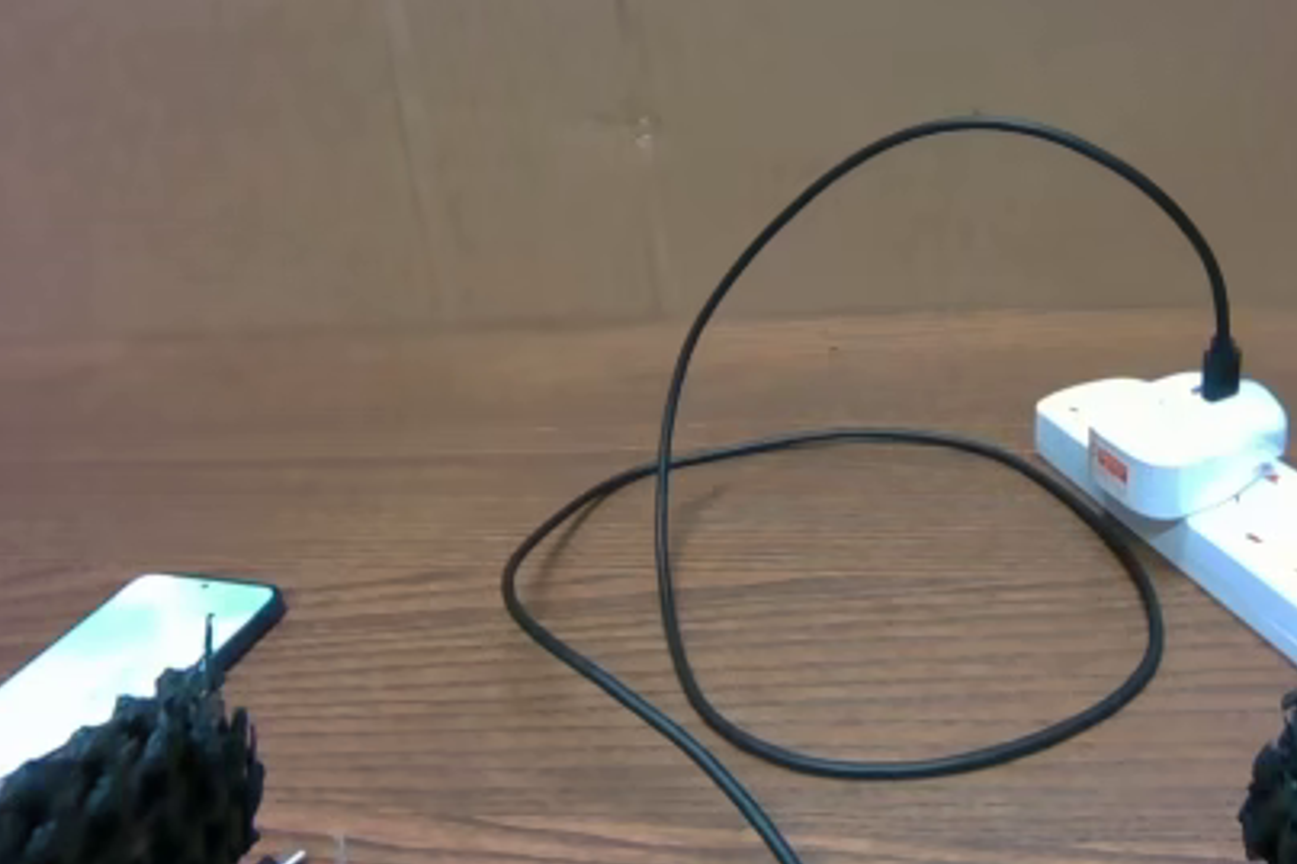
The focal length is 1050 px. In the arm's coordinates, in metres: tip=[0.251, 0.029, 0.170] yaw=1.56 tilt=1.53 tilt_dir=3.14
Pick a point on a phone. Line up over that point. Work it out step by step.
Phone: pixel (136, 637)
Spot straight below the gripper: below the image
Error right in the image ≈ -0.269 m
Error up in the image ≈ 0.239 m
Image right, in the arm's axes = (cos(yaw), sin(yaw)) = (cos(1.56), sin(1.56)) = (0.011, 1.000)
Image up, in the arm's axes = (-sin(yaw), cos(yaw)) = (-1.000, 0.011)
Move = error right × image right + error up × image up = -0.269 × (0.011, 1.000) + 0.239 × (-1.000, 0.011) = (-0.242, -0.266) m
New position = tip + move = (0.251, 0.029) + (-0.242, -0.266) = (0.009, -0.237) m
Distance to move = √((-0.242)² + (-0.266)²) = 0.360 m
Already lined up (within 0.02 m)? 0.360 ≥ 0.02, so no
